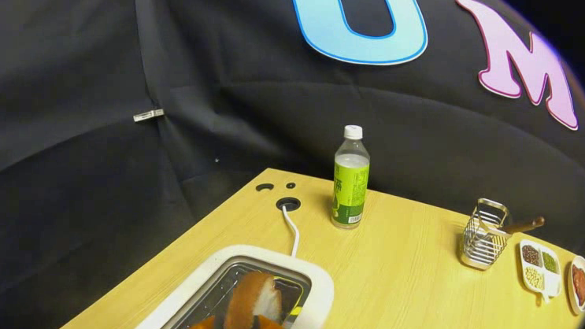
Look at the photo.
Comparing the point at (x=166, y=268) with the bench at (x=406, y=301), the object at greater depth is the point at (x=166, y=268).
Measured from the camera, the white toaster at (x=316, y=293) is 16.6 cm away.
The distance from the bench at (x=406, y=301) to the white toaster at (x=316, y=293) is 23.6 cm.
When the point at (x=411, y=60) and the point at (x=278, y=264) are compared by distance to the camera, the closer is the point at (x=278, y=264).
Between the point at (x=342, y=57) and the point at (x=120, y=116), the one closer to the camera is the point at (x=342, y=57).
